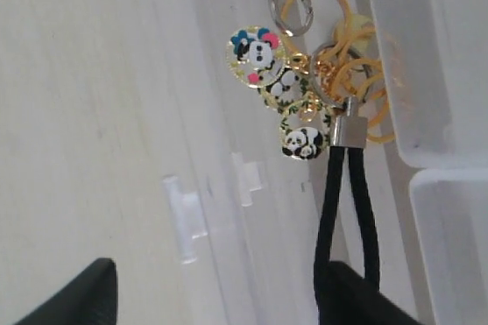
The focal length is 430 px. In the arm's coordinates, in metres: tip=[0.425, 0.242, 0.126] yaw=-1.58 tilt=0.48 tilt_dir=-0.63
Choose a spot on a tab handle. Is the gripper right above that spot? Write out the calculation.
Tab handle: at (181, 219)
Where the gripper would land: (157, 235)
Offset right in the image ≈ 0.014 m
Offset up in the image ≈ 0.009 m
Image right, in the arm's axes = (cos(yaw), sin(yaw)) = (cos(-1.58), sin(-1.58)) = (-0.009, -1.000)
Image up, in the arm's axes = (-sin(yaw), cos(yaw)) = (1.000, -0.009)
Move = offset right × image right + offset up × image up = 0.014 × (-0.009, -1.000) + 0.009 × (1.000, -0.009) = (0.009, -0.014) m
Goal = tip + move = (0.425, 0.242) + (0.009, -0.014) = (0.434, 0.228) m
Distance to move = √(0.009² + (-0.014)²) = 0.017 m
Lined up (within 0.02 m)? 0.017 < 0.02, so yes
